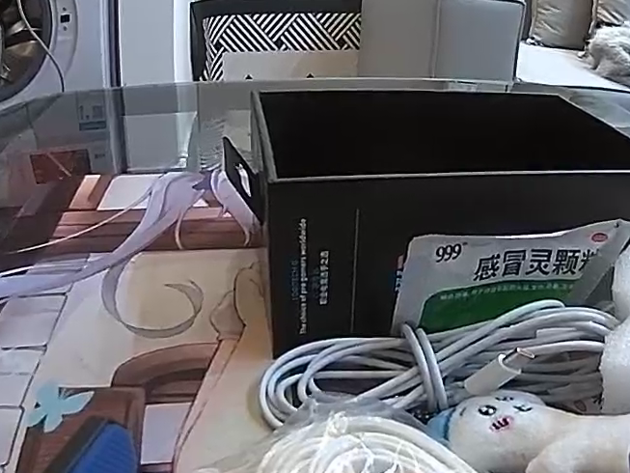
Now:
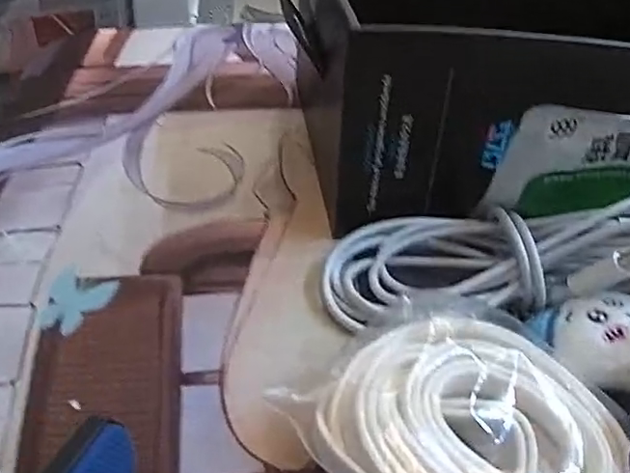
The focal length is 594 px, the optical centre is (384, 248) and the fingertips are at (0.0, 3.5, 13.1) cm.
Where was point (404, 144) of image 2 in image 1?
[325, 275]
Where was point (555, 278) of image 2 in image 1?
[458, 382]
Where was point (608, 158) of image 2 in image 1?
[498, 275]
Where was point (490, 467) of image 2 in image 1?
out of view
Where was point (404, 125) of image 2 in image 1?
[323, 260]
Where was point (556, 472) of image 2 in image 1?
out of view
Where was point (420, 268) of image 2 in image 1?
[341, 380]
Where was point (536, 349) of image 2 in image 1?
[428, 439]
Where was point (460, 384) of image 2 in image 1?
[353, 468]
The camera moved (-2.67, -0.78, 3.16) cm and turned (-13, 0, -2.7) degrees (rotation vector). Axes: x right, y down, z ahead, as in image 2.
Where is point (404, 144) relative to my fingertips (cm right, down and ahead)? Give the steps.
Match in image 1: (325, 275)
Lens distortion: small
With the camera's turn undone = (325, 275) rotated by (13, 0, 2.7) degrees = (326, 136)
Disparity in x = 326 - 404 = -78 px
Pixels from centre = 326 - 384 = -58 px
Depth = (focal length · move right - pixels from centre · move ahead) / disparity = (594 · (-2.67) - (-58) · 3.16) / (-78) = (-1585.98 - (-183.28)) / (-78) = -1402.7 / (-78) = 18.0 cm
Right of the camera = (x - centre x) · depth / focal length = (404 - 384) · 18.0 / 594 = 0.6 cm
Down from the camera = (y - centre y) · depth / focal length = (144 - 248) · 18.0 / 594 = -3.2 cm
Offset = (right, down, depth) - fingertips = (0.6, -3.2, 18.0) - (0.0, 3.5, 13.1) = (0.6, -6.7, 4.9) cm
Between the fingers? no
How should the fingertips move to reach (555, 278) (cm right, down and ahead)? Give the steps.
Match in image 1: (458, 382)
Lens distortion: small
With the camera's turn undone = (458, 382) rotated by (13, 0, 2.7) degrees = (453, 248)
Disparity in x = 453 - 555 = -102 px
Pixels from centre = 453 - 384 = 69 px
Depth = (focal length · move right - pixels from centre · move ahead) / disparity = (594 · (-2.67) - 69 · 3.16) / (-102) = (-1585.98 - 218.04) / (-102) = -1804.02 / (-102) = 17.7 cm
Right of the camera = (x - centre x) · depth / focal length = (555 - 384) · 17.7 / 594 = 5.1 cm
Down from the camera = (y - centre y) · depth / focal length = (278 - 248) · 17.7 / 594 = 0.9 cm
Offset = (right, down, depth) - fingertips = (5.1, 0.9, 17.7) - (0.0, 3.5, 13.1) = (5.1, -2.6, 4.6) cm
Between the fingers? no
